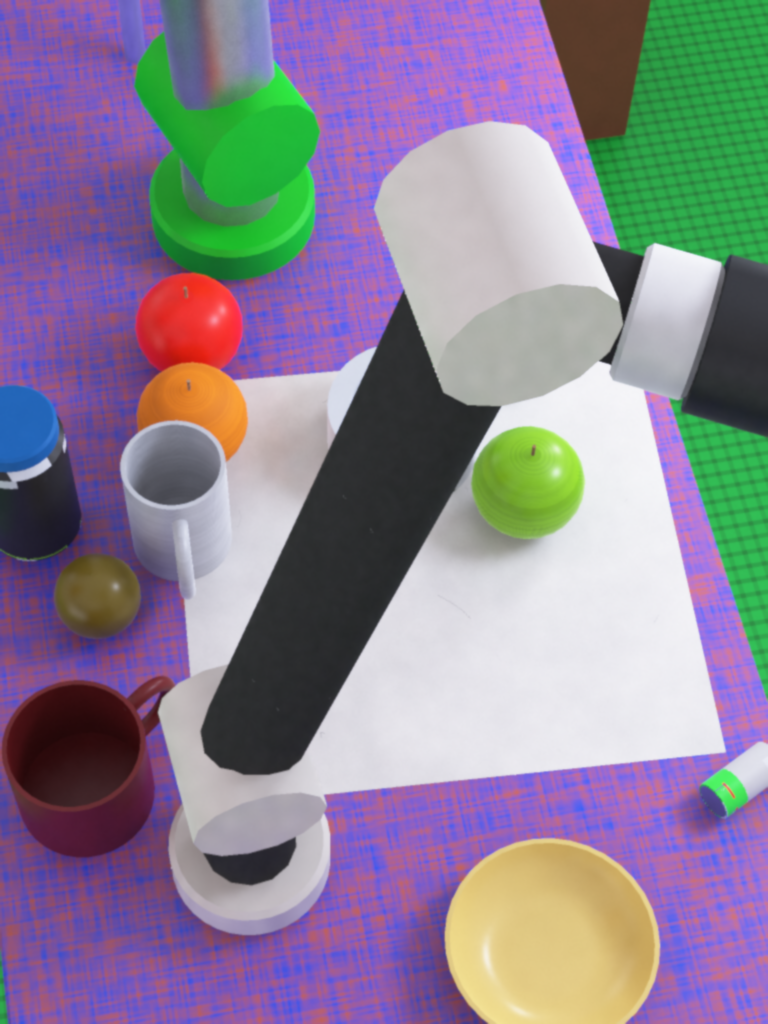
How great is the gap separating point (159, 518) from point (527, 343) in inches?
22.00

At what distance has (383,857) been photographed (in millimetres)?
1246

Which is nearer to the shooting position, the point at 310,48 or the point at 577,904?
the point at 577,904

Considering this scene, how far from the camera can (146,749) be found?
1208 mm

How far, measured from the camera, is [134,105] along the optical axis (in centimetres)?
156.0

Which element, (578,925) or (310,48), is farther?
(310,48)

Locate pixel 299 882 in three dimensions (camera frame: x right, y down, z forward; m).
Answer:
(-0.051, 0.225, 1.200)

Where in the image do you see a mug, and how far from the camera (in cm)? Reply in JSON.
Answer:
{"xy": [177, 478], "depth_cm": 135.2}

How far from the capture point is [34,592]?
1.337m

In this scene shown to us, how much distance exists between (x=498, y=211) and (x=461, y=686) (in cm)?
60.8

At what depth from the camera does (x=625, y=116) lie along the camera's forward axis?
275.0cm

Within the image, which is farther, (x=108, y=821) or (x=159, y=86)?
(x=159, y=86)

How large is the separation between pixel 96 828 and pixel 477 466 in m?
0.352

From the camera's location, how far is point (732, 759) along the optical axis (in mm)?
1286

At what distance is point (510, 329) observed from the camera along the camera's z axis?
29.28 inches

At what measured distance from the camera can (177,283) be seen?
1387 millimetres

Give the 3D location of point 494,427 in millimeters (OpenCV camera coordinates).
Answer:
(79, -60, 1413)

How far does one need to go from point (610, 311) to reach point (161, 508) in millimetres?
562
